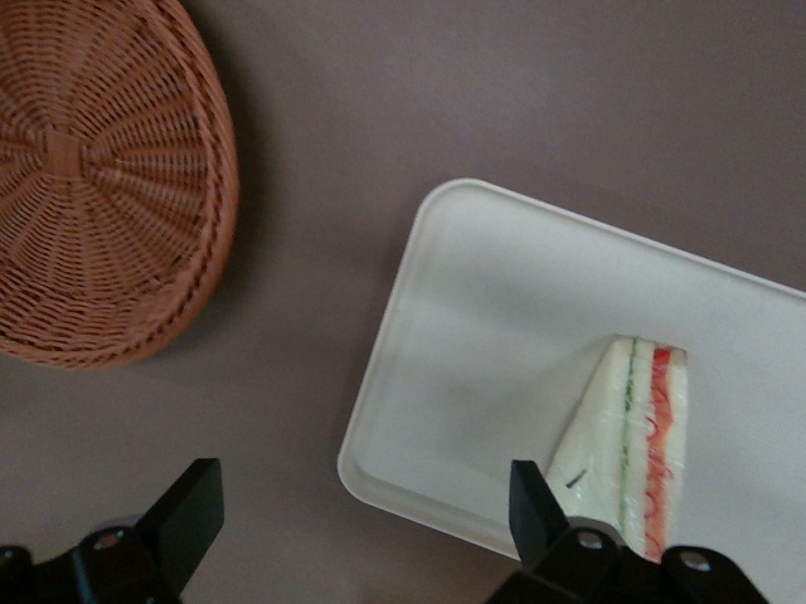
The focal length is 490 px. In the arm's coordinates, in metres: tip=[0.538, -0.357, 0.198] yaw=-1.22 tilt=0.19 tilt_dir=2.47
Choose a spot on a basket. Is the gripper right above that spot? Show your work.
Basket: at (119, 166)
Where the gripper would land: (431, 310)
Gap right in the image ≈ -0.220 m
Gap up in the image ≈ 0.103 m
Image right, in the arm's axes = (cos(yaw), sin(yaw)) = (cos(-1.22), sin(-1.22)) = (0.344, -0.939)
Image up, in the arm's axes = (-sin(yaw), cos(yaw)) = (0.939, 0.344)
Move = gap right × image right + gap up × image up = -0.220 × (0.344, -0.939) + 0.103 × (0.939, 0.344) = (0.021, 0.242) m
Goal = tip + move = (0.538, -0.357) + (0.021, 0.242) = (0.559, -0.115) m
Length of the move = √(0.021² + 0.242²) = 0.243 m
Lined up (within 0.02 m)? 0.243 ≥ 0.02, so no
